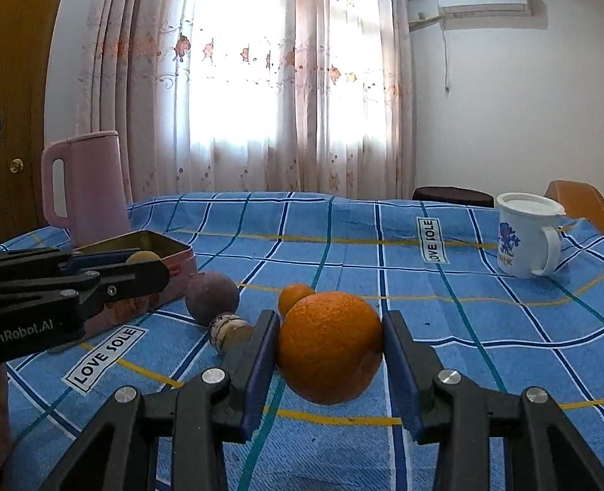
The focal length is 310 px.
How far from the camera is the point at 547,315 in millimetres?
230

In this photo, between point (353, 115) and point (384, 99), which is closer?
point (353, 115)

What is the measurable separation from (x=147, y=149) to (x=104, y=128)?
0.692ft

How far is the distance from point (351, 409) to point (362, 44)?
222.6 cm

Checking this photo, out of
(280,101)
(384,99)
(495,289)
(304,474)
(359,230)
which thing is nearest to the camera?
(304,474)

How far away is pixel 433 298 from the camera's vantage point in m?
0.286

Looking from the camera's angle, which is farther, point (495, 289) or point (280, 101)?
point (280, 101)

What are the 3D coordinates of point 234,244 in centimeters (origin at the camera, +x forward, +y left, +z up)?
(46.8, 10.5, 0.2)

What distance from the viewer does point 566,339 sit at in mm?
189

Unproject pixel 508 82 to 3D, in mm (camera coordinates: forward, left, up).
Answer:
(1714, -1592, 1285)

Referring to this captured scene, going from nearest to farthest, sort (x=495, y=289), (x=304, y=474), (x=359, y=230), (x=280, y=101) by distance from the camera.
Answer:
(x=304, y=474)
(x=495, y=289)
(x=359, y=230)
(x=280, y=101)

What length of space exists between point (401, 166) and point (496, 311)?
226.6 centimetres

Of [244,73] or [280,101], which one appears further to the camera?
[280,101]

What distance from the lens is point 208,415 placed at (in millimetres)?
65

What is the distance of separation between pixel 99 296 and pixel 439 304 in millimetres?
279

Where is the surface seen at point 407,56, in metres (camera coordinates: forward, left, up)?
(2.050, -0.842, 1.571)

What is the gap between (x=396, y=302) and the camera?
0.937 feet

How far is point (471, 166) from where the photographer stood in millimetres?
2149

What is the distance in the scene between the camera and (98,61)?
0.785 m

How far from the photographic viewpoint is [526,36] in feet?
4.768

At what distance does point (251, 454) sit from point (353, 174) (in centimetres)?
196.5

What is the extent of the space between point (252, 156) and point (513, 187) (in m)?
1.965

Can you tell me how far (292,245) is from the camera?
453mm
